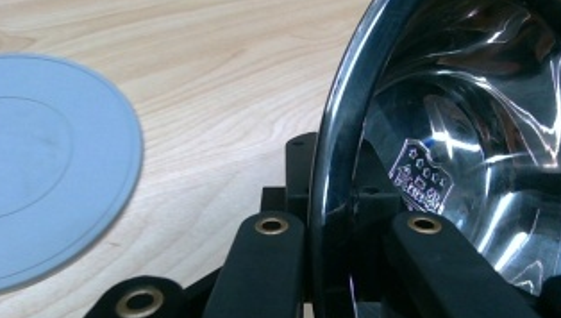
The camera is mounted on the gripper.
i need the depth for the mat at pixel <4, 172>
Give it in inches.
9.1 inches
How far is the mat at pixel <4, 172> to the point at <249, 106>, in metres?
0.153 metres
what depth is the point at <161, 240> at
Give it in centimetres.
22.4 centimetres
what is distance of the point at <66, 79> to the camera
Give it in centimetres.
27.1 centimetres
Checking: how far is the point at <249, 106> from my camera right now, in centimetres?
28.2 centimetres
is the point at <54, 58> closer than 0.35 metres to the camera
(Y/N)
Y
